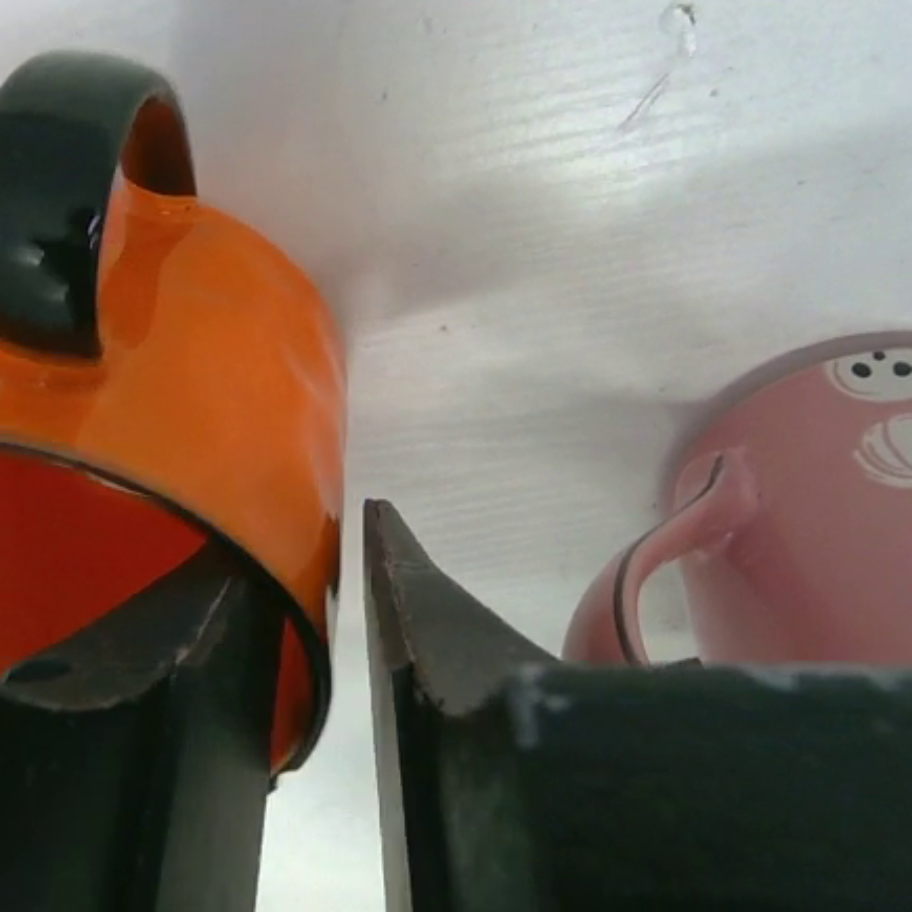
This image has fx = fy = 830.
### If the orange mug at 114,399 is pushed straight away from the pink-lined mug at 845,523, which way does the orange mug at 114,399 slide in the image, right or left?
left

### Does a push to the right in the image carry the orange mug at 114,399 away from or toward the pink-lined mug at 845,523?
toward

